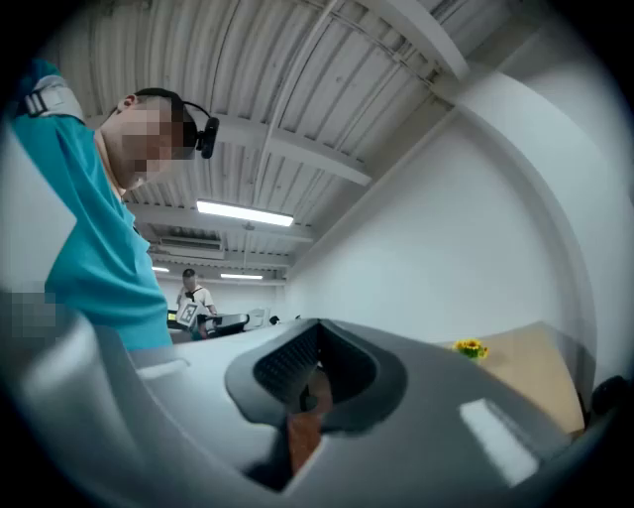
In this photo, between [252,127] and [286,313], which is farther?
[286,313]

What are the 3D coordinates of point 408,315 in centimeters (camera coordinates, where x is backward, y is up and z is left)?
(-131.5, -65.4, -91.6)

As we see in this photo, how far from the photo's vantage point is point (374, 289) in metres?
1.755

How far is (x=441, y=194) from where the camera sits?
108.9 centimetres

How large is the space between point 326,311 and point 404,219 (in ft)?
6.739

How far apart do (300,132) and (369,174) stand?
38.81 inches

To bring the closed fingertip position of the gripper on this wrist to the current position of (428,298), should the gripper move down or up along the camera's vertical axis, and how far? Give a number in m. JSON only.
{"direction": "down", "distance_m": 0.385}

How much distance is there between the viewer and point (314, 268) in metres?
3.195

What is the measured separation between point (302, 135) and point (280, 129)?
0.246 metres

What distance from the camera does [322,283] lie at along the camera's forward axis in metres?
2.882

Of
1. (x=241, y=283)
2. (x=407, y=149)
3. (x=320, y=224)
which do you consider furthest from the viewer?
(x=241, y=283)

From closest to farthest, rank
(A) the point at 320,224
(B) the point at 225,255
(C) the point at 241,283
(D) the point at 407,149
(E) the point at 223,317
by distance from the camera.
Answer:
(E) the point at 223,317 → (D) the point at 407,149 → (A) the point at 320,224 → (B) the point at 225,255 → (C) the point at 241,283

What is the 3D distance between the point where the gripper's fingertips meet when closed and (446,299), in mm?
1469

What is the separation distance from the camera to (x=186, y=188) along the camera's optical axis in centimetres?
170.6

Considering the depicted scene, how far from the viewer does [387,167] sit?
1506 mm

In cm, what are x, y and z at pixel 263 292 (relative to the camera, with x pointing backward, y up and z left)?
(-492.9, -145.0, 191.6)

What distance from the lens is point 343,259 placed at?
7.767ft

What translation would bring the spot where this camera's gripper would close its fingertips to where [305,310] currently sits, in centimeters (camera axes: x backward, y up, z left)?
(-338.0, -139.5, 29.8)

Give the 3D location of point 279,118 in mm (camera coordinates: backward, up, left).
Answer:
(-1220, 1355, 394)

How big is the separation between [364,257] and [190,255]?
375.5 centimetres

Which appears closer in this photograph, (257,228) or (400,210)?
(400,210)

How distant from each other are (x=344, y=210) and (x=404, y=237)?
102.7 centimetres

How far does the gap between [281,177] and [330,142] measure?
784 mm

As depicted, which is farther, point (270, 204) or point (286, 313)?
point (286, 313)

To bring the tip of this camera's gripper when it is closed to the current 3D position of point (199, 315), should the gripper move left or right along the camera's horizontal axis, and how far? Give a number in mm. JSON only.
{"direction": "left", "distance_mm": 275}

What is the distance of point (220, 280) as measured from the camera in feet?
13.996

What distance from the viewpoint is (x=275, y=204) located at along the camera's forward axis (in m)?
2.400
